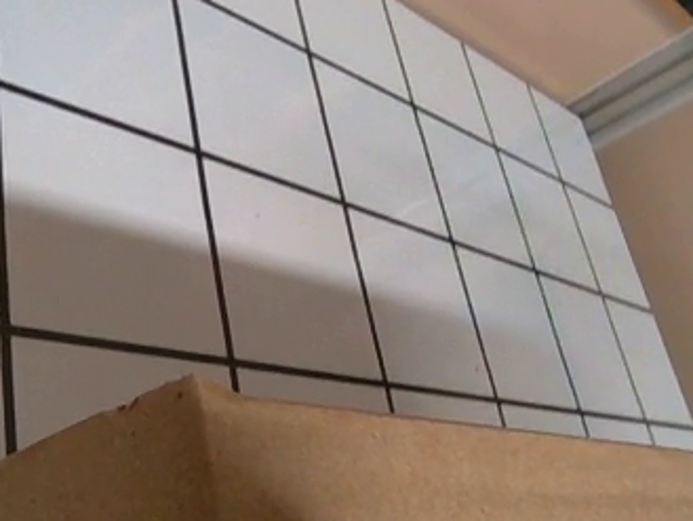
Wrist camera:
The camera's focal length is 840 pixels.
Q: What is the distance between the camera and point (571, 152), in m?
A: About 0.754 m.
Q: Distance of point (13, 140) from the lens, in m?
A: About 0.293 m from the camera.
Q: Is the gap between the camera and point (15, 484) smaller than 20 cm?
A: yep
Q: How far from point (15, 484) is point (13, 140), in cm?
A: Roughly 21.6 cm in a straight line.
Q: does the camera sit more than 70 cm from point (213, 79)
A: nope
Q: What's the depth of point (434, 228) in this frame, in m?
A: Around 0.510 m.
